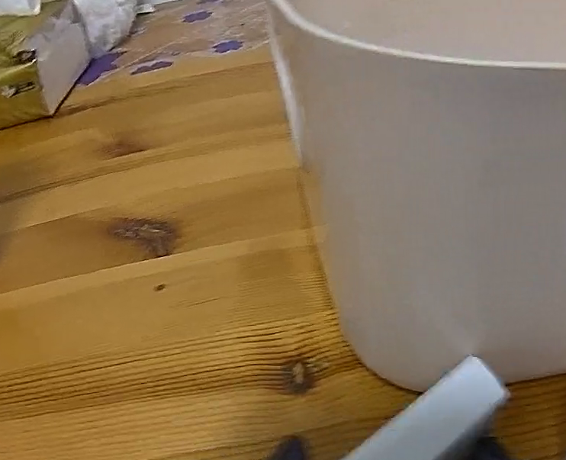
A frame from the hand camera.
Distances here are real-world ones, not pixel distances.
Euclidean pixel (x=66, y=171)–pixel (x=453, y=398) - 0.259 m.
Euclidean pixel (x=252, y=108)–pixel (x=152, y=93) - 0.085 m.
Euclidean pixel (x=232, y=352)–pixel (x=474, y=406) - 0.093 m.
depth of pixel (x=152, y=93) - 0.376 m.
pixel (x=232, y=352) vs pixel (x=104, y=49) closest - Pixel (x=232, y=352).
pixel (x=252, y=108) z-depth - 0.335 m.
depth to pixel (x=66, y=171) - 0.312 m.
